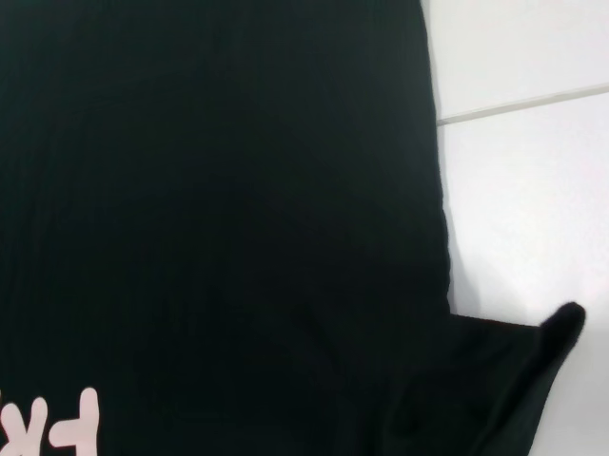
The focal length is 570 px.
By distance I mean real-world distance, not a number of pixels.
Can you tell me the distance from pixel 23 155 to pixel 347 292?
296mm

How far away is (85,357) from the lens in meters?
0.321

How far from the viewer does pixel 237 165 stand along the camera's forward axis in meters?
0.344

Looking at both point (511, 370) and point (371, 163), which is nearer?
point (511, 370)

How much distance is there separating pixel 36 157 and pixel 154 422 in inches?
9.51

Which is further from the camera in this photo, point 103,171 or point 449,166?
point 103,171

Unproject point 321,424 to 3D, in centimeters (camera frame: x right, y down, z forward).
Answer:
(0.5, 8.5, 25.2)

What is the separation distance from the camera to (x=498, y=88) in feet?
0.984

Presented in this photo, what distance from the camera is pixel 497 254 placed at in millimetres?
257

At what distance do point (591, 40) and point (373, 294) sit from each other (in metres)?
0.170

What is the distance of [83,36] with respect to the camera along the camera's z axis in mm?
483

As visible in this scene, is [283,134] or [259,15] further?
[259,15]

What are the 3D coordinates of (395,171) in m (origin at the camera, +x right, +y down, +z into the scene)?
(0.044, -0.030, 0.298)

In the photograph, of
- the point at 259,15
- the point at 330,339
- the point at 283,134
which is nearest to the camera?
the point at 330,339

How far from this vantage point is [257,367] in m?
0.277

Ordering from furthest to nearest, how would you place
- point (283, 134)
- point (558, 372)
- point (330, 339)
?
point (283, 134)
point (330, 339)
point (558, 372)

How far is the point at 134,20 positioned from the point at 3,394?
295 millimetres

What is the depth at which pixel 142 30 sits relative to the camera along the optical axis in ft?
1.483

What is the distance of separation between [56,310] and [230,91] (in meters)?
0.173

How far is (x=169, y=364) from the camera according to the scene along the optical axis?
0.297 m

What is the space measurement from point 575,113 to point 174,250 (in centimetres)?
22.1

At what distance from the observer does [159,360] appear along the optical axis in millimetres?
300

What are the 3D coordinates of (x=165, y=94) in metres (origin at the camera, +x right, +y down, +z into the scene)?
(-0.101, -0.094, 0.403)
